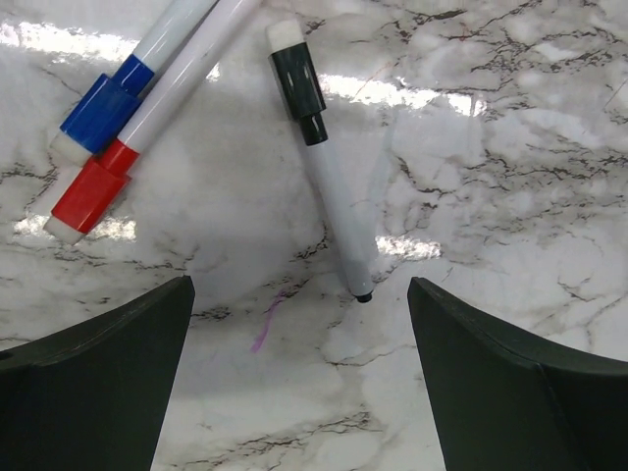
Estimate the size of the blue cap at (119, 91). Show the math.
Real size: about 3.2 cm
Opposite edges: (78, 142), (142, 64)
Apparent size = sqrt((142 - 78)^2 + (142 - 64)^2) = 101 px
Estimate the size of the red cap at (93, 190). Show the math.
Real size: about 3.3 cm
Opposite edges: (69, 225), (126, 147)
Apparent size = sqrt((126 - 69)^2 + (225 - 147)^2) = 97 px
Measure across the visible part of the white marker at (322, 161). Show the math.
Real size: about 11.1 cm
Opposite edges: (280, 23), (365, 301)
Apparent size = sqrt((365 - 280)^2 + (301 - 23)^2) = 291 px
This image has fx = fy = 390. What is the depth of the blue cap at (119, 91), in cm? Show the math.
Distance = focal length * real size / apparent size = 390 * 3.2 / 101 = 12.4 cm
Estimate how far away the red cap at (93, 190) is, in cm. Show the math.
Distance = focal length * real size / apparent size = 390 * 3.3 / 97 = 13.3 cm
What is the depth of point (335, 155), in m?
0.151
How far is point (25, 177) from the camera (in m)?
0.132
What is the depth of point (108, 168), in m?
0.127
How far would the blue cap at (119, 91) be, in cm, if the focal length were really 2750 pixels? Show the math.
Distance = focal length * real size / apparent size = 2750 * 3.2 / 101 = 87.1 cm
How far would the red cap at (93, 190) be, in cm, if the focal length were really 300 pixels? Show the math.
Distance = focal length * real size / apparent size = 300 * 3.3 / 97 = 10.2 cm
